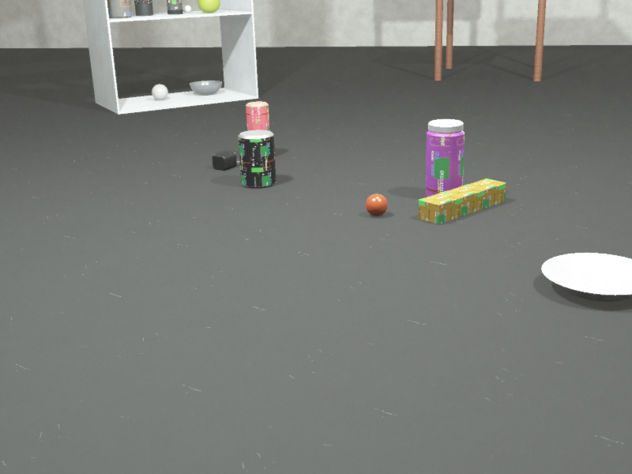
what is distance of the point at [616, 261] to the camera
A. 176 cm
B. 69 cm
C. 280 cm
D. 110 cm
D. 110 cm
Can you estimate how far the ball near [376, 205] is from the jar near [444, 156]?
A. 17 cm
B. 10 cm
A. 17 cm
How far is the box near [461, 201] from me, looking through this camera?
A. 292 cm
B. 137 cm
B. 137 cm
